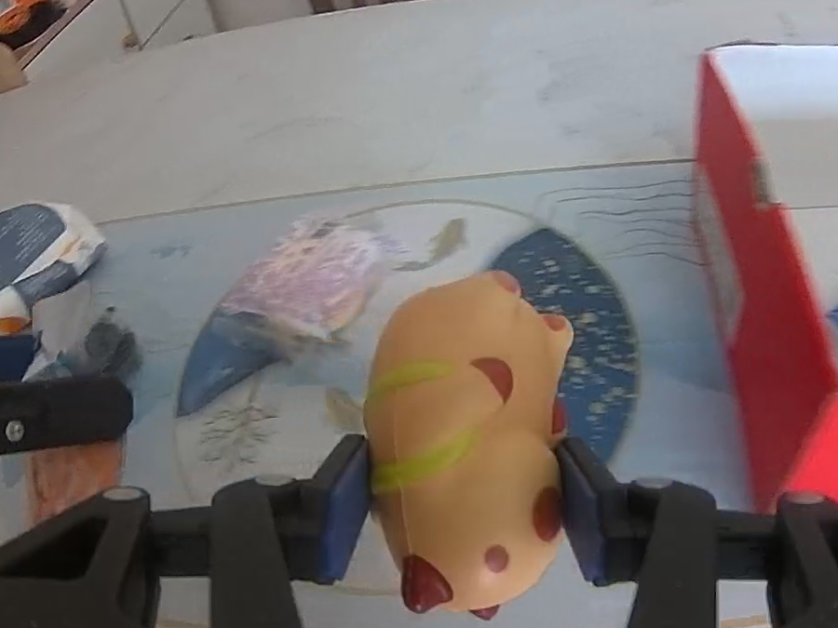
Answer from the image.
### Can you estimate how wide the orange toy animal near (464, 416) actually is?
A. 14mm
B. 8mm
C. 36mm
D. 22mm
C

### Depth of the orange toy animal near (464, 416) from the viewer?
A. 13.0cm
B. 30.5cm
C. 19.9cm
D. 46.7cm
A

